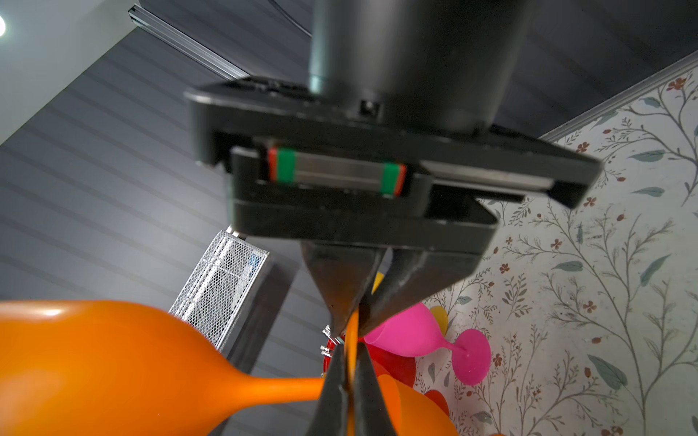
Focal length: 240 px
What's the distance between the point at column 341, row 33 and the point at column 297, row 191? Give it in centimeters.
3.5 cm

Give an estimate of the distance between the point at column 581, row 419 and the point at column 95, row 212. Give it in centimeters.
85.7 cm

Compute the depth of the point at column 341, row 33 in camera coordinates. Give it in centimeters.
5.6 cm

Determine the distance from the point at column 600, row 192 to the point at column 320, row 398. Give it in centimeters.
41.1 cm

